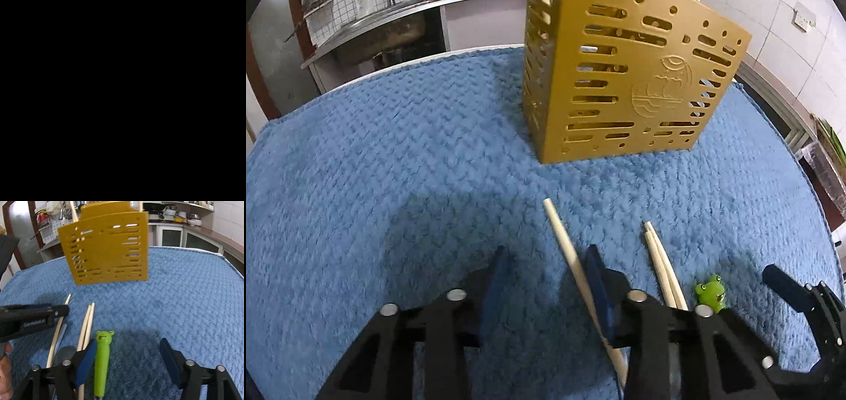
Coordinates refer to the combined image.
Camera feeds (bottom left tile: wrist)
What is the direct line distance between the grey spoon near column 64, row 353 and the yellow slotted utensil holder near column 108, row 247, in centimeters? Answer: Around 17.2cm, point to point.
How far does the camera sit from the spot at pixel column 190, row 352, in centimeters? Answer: Somewhere near 11.2cm.
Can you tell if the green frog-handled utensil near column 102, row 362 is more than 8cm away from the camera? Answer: yes
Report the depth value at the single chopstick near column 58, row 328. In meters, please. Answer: Its depth is about 0.152m.
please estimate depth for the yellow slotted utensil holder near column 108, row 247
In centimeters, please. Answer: Close to 17.9cm.
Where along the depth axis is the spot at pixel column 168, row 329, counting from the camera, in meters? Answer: 0.141m.
